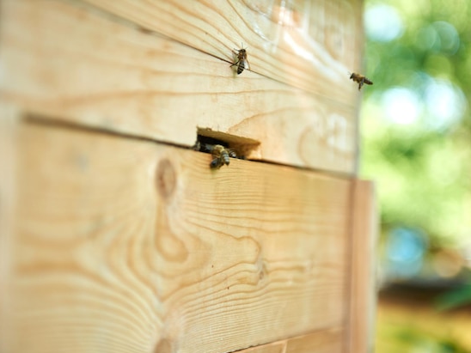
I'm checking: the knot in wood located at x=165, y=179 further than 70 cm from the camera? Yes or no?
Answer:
no
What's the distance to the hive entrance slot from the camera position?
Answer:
Roughly 52.2 cm from the viewpoint.
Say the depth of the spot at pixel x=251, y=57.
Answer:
Roughly 52.0 cm.
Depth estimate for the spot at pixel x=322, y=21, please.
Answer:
60.5 cm.
